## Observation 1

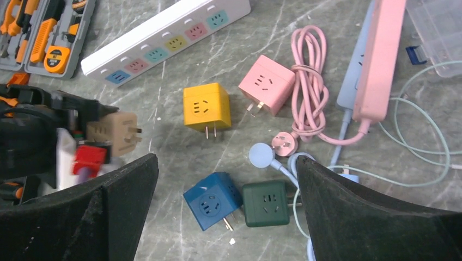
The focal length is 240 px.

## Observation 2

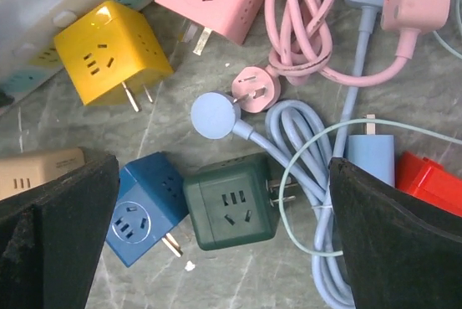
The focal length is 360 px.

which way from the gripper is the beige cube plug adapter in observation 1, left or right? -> left
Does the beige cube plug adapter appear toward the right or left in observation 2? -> left
